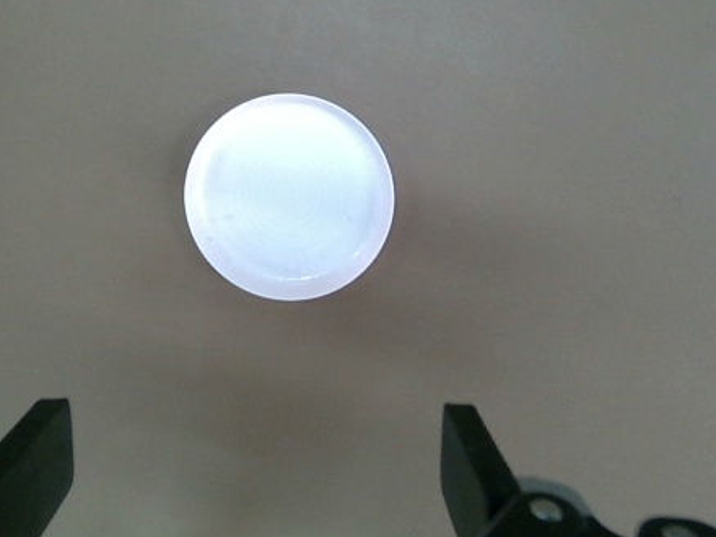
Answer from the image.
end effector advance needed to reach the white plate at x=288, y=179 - 40.3 centimetres
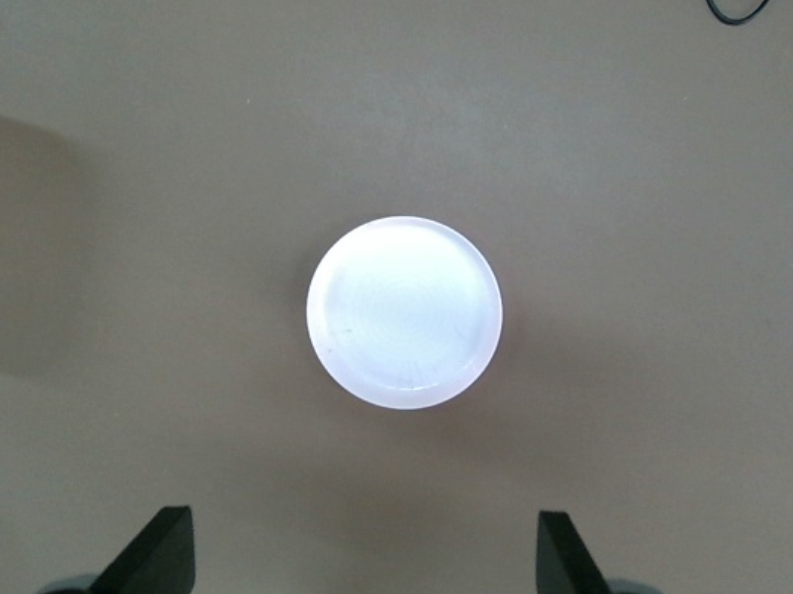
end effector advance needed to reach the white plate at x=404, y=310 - 40.2 centimetres
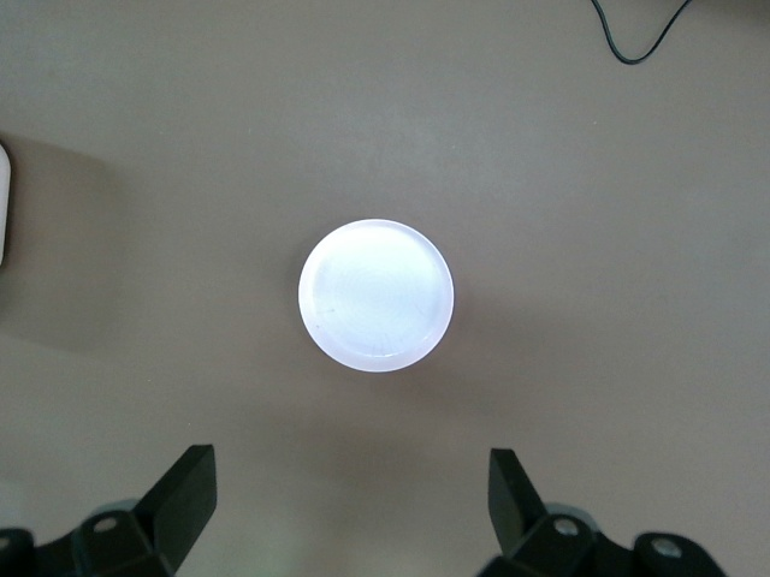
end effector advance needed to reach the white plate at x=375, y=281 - 40.2 centimetres
